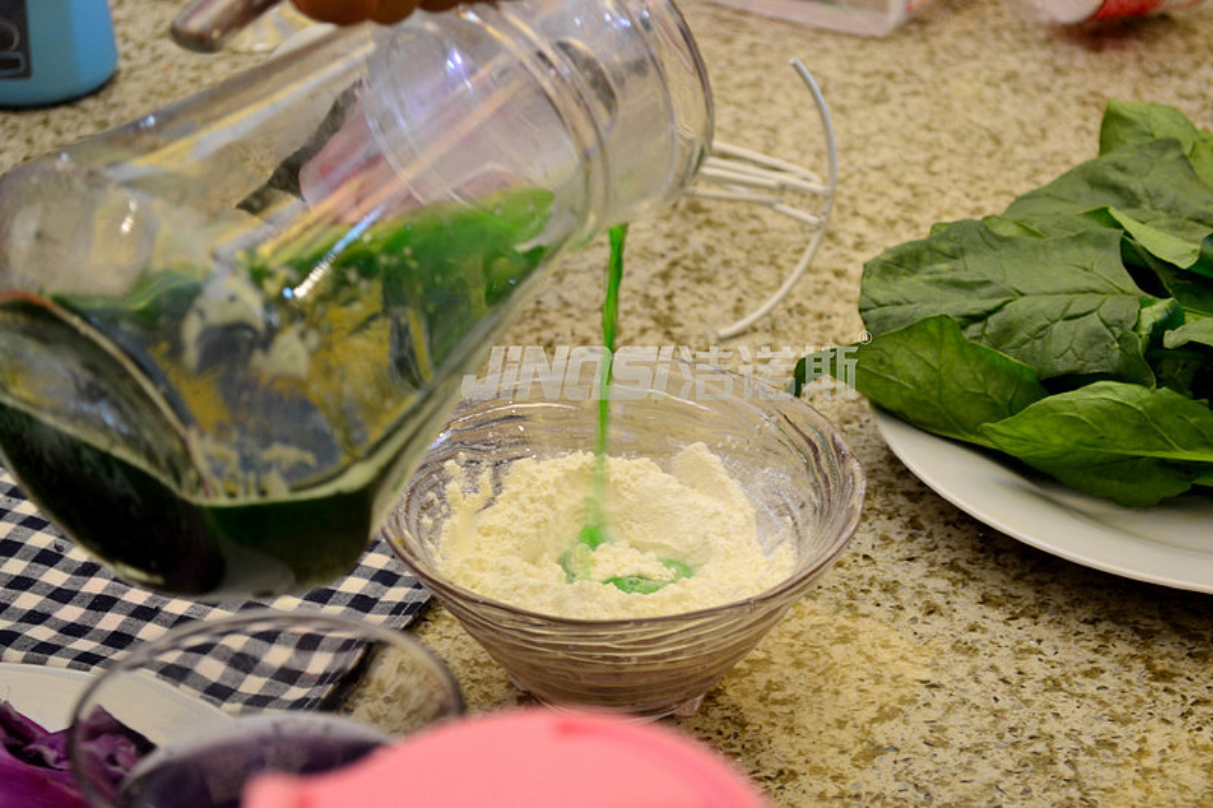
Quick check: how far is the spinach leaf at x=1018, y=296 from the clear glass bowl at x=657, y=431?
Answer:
150 millimetres
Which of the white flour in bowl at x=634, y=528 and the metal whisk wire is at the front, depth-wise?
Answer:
The white flour in bowl
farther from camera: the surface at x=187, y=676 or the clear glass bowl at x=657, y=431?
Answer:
The clear glass bowl at x=657, y=431
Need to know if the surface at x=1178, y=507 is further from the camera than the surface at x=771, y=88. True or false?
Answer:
False
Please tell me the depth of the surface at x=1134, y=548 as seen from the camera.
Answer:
697 millimetres
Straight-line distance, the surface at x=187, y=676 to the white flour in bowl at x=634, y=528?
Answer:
220 millimetres
